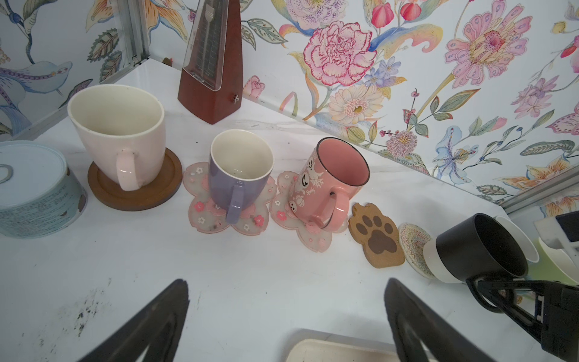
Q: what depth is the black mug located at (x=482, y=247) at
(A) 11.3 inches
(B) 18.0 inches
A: (A)
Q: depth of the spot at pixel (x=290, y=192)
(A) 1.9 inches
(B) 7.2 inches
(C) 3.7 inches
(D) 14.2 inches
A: (D)
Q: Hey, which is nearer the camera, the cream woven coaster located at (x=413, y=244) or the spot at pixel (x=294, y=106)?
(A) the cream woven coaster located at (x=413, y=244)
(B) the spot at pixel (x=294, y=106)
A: (A)
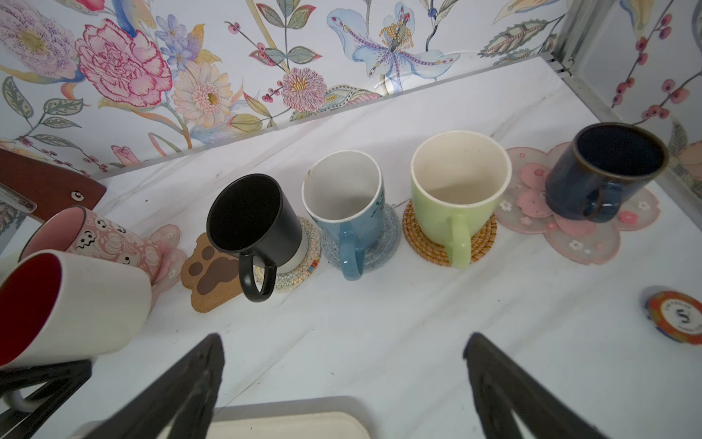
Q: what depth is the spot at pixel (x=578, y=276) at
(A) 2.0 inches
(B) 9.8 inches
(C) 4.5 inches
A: (B)
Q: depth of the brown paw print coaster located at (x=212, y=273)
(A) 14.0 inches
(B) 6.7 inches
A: (A)
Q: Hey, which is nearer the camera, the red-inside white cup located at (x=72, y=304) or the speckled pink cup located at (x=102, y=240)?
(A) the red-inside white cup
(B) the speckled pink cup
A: (A)
